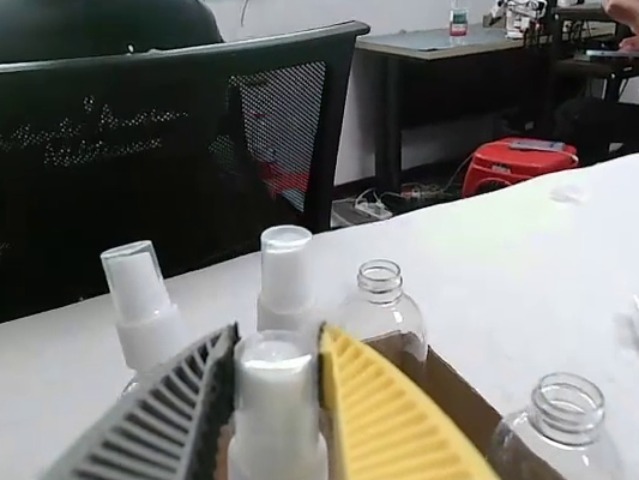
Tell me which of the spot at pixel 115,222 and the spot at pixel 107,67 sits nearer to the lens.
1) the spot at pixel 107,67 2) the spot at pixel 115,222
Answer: 1
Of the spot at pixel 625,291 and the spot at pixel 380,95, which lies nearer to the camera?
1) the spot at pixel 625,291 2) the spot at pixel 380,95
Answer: 1
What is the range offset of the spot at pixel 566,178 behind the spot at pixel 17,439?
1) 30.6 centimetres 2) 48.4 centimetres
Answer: 1
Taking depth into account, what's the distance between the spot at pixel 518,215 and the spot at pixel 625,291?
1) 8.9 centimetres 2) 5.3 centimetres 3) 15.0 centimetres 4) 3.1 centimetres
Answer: 3
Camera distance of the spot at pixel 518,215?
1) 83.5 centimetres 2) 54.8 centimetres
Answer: 2
